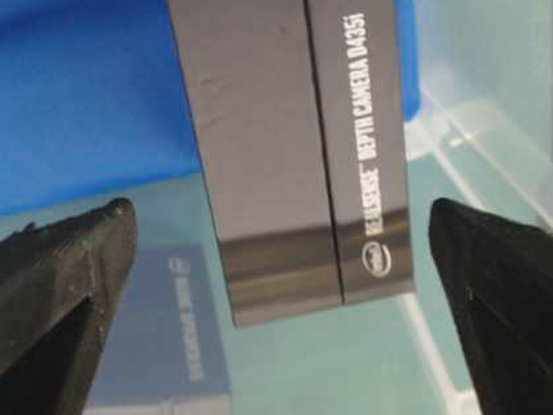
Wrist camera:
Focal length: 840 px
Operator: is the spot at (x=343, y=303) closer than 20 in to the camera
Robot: Yes
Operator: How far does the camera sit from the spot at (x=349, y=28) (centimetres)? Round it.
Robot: Maybe 19 cm.
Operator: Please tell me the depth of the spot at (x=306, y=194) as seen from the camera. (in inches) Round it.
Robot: Maybe 8 in.
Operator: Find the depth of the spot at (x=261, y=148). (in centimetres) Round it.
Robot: Around 21 cm.
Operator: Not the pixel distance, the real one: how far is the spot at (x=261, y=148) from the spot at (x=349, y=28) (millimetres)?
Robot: approx 36 mm
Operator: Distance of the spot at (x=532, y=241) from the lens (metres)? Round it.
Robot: I'd estimate 0.13 m.
